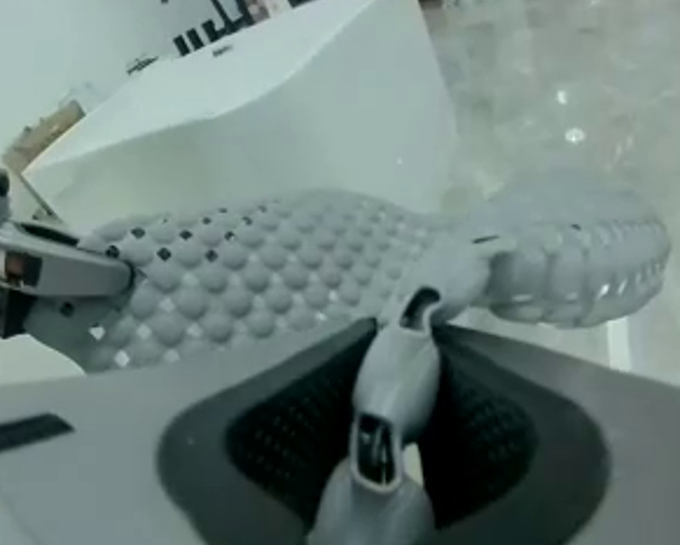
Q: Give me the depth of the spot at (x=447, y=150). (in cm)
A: 97.2
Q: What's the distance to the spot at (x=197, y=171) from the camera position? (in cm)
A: 55.1
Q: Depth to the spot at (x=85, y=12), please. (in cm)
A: 252.4
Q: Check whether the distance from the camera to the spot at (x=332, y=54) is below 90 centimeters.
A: yes
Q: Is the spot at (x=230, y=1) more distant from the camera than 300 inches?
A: no
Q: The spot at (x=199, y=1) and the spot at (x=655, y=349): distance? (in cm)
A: 512.4
